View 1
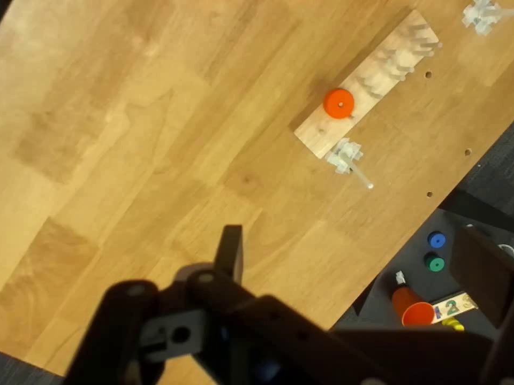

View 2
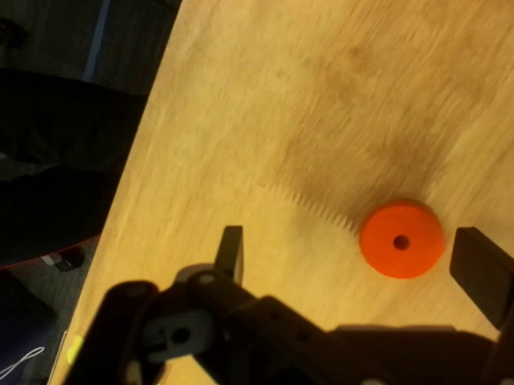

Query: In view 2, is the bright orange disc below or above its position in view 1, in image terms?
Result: below
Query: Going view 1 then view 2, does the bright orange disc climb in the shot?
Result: no
